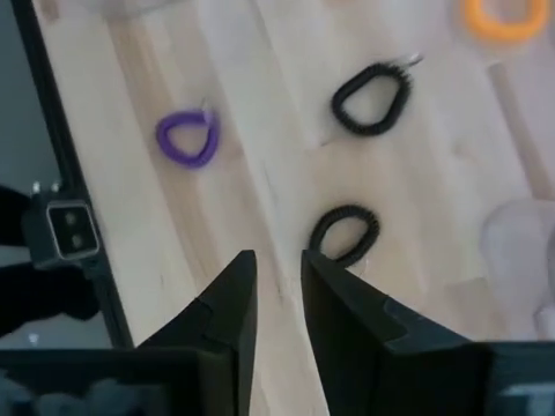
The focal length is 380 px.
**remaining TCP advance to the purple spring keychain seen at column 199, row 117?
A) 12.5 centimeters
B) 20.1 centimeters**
B

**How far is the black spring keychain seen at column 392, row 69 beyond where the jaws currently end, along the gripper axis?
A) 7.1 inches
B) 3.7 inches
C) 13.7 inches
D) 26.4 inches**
A

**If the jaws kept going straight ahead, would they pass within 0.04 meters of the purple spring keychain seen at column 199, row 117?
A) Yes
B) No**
B

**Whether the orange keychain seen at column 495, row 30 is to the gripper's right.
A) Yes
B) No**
A

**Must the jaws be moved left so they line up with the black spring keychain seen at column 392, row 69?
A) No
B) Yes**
A

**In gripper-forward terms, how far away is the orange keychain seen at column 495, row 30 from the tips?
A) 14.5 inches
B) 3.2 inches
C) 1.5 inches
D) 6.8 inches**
D

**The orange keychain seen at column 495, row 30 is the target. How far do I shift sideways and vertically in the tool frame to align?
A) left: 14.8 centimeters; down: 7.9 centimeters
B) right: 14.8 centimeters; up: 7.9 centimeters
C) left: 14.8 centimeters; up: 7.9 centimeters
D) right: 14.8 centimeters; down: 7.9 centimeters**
B

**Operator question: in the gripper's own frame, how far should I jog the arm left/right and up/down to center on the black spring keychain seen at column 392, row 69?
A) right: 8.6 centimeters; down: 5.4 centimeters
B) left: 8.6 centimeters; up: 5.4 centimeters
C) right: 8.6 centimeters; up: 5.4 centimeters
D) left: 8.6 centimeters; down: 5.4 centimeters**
C

